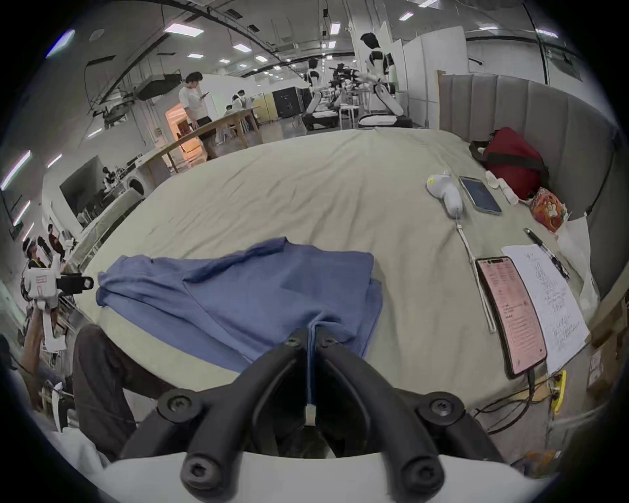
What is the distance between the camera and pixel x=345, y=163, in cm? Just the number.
48.1
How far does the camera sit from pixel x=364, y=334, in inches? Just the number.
6.5
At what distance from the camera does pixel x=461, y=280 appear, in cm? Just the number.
18.5
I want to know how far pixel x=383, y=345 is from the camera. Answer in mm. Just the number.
160
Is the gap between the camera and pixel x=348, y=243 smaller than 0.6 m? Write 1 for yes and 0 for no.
1
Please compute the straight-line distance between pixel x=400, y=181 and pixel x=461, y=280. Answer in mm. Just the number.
264
